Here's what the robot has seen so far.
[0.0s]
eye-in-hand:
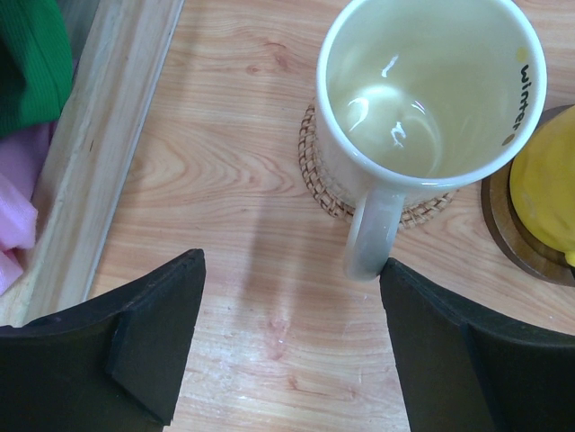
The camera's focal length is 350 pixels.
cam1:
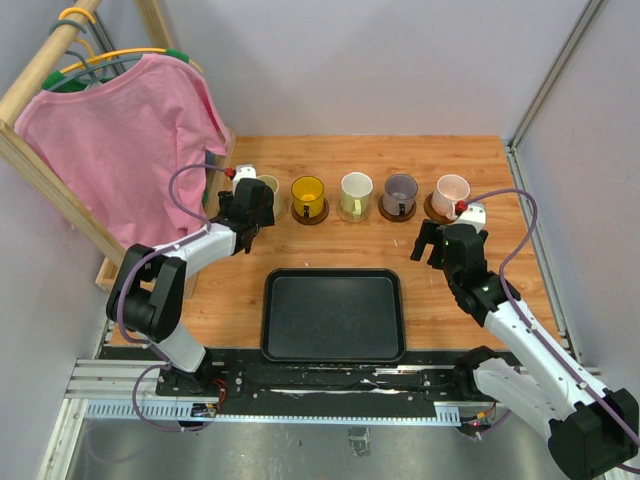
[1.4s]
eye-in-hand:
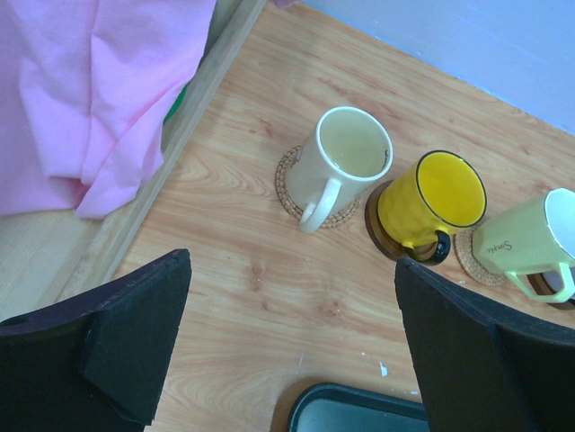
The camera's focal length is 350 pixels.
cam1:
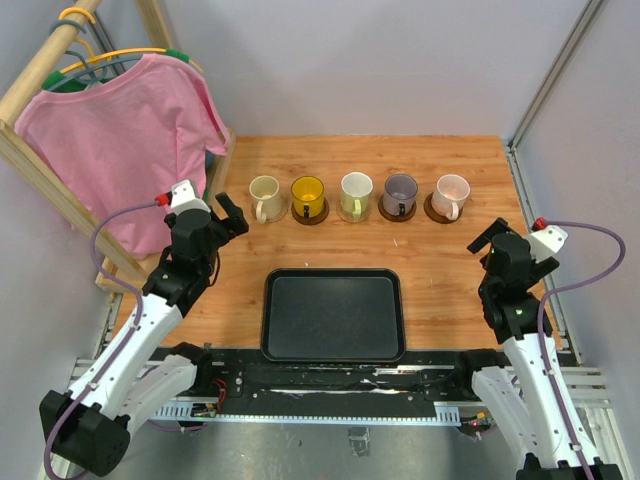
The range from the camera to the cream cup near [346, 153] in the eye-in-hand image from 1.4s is 396 millimeters.
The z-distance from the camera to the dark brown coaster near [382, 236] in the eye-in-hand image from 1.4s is 415 millimeters.
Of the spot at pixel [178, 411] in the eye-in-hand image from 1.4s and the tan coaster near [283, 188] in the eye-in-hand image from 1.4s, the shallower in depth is the spot at pixel [178, 411] in the eye-in-hand image from 1.4s.
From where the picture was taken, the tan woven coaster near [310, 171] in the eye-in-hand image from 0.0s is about 222 millimeters away.
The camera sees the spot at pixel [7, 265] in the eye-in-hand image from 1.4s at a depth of 289 millimeters.
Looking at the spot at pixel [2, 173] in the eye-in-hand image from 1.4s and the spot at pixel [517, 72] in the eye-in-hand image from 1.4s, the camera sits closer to the spot at pixel [2, 173] in the eye-in-hand image from 1.4s.
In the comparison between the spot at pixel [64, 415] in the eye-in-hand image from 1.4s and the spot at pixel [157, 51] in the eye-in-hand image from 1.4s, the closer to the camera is the spot at pixel [64, 415] in the eye-in-hand image from 1.4s.
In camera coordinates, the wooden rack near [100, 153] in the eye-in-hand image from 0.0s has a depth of 199 millimeters.
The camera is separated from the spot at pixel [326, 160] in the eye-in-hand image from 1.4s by 314 millimeters.
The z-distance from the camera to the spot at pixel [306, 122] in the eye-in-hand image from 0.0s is 223 millimeters.
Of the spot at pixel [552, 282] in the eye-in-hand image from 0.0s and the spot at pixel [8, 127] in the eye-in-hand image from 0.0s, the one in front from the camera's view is the spot at pixel [8, 127] in the eye-in-hand image from 0.0s.
